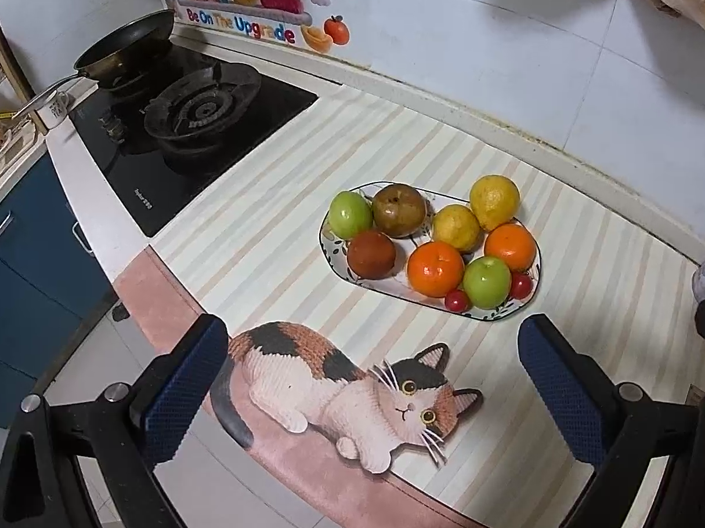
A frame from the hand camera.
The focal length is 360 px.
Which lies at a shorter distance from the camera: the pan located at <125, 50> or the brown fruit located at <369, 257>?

The brown fruit

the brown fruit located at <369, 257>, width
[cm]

5.5 centimetres

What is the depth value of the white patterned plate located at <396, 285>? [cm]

40.9 centimetres

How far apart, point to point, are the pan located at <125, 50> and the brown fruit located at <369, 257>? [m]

0.748 metres

